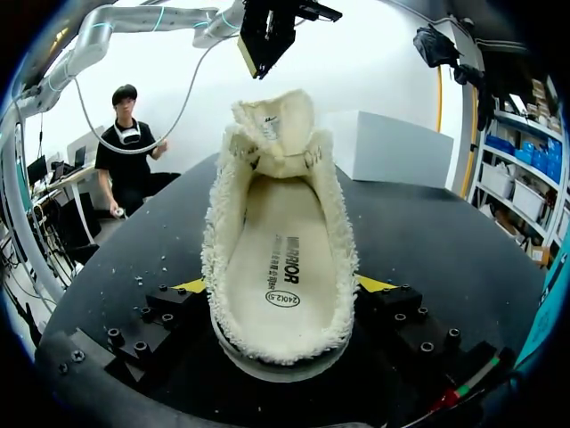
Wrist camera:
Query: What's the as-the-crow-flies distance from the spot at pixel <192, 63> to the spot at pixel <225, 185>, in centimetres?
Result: 159.9 centimeters
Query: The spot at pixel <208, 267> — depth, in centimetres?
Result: 7.9 centimeters
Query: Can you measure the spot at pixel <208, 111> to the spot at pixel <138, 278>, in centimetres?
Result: 146.1 centimeters
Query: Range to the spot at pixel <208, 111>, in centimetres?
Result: 121.6 centimeters
